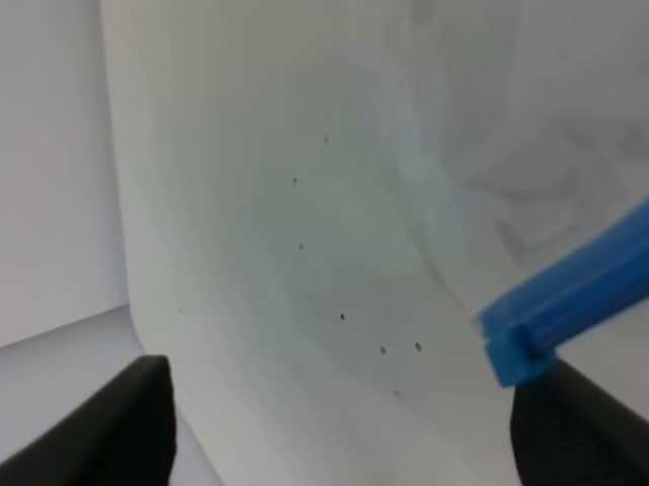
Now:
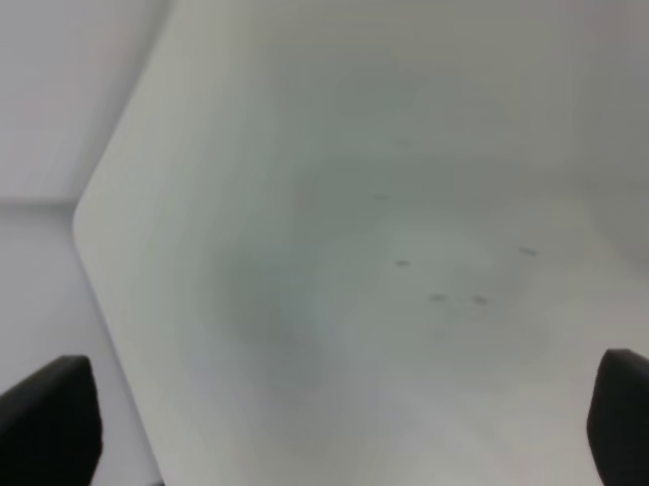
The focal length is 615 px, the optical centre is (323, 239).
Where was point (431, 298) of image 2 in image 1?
[348, 395]
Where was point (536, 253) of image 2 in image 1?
[401, 334]
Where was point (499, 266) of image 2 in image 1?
[381, 353]
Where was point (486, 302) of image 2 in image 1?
[388, 396]
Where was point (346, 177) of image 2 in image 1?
[248, 272]
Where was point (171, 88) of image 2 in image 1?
[129, 211]
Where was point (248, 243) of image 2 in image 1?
[220, 351]
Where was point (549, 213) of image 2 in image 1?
[390, 285]
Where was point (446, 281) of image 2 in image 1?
[351, 376]
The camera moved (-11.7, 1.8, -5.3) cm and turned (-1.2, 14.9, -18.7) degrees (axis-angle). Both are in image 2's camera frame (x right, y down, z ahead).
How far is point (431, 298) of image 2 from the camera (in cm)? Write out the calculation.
Match in image 1: (348, 395)
Lens distortion: small
Corrected for the turn = (348, 395) rotated by (1.2, -14.9, 18.7) degrees = (137, 360)
Shift in x = 137 - 431 = -294 px
Pixels from centre = 137 - 323 = -186 px
Depth = (focal length × move right - pixels from centre × move ahead) / shift = (615 × (-11.7) - (-186) × (-5.3)) / (-294) = (-7195.5 - 985.8) / (-294) = -8181.3 / (-294) = 27.8 cm
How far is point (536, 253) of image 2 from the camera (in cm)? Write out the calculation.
Match in image 1: (401, 334)
Lens distortion: small
Corrected for the turn = (401, 334) rotated by (1.2, -14.9, 18.7) degrees = (210, 316)
Shift in x = 210 - 536 = -326 px
Pixels from centre = 210 - 323 = -113 px
Depth = (focal length × move right - pixels from centre × move ahead) / shift = (615 × (-11.7) - (-113) × (-5.3)) / (-326) = (-7195.5 - 598.9) / (-326) = -7794.4 / (-326) = 23.9 cm
